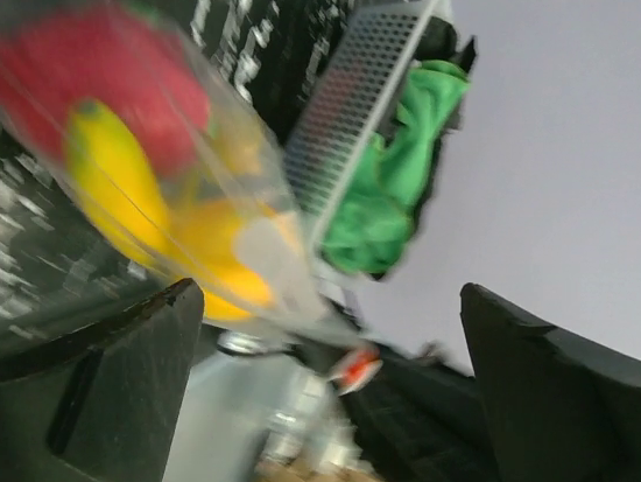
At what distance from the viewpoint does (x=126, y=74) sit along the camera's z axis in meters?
0.233

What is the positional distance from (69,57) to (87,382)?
0.666ft

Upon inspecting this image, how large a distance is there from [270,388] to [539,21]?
768 millimetres

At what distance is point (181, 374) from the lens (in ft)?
0.433

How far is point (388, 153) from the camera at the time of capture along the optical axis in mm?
517

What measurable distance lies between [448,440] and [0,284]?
11.44 inches

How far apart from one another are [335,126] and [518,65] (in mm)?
406

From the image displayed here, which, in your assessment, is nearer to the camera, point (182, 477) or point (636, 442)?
point (636, 442)

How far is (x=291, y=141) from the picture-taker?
1.714 feet

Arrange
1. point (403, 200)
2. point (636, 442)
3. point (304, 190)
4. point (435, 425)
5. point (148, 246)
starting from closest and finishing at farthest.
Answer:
point (636, 442) → point (435, 425) → point (148, 246) → point (304, 190) → point (403, 200)

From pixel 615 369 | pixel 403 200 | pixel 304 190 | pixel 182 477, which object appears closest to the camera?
pixel 615 369

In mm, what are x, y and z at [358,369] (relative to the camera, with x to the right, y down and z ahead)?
(18, 60, 212)

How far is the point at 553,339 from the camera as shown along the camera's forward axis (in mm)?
100

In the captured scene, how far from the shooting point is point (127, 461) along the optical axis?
99 mm

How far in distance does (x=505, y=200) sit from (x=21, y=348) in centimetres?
68.8

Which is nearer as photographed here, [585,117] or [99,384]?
[99,384]

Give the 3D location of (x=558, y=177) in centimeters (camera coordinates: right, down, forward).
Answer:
(38.4, -10.1, 71.0)

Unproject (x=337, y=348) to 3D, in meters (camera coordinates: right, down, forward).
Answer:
(0.008, 0.051, 0.217)

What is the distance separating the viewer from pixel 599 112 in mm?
672

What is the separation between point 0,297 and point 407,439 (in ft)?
0.905

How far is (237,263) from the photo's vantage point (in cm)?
23.1

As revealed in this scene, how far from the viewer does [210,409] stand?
650 millimetres
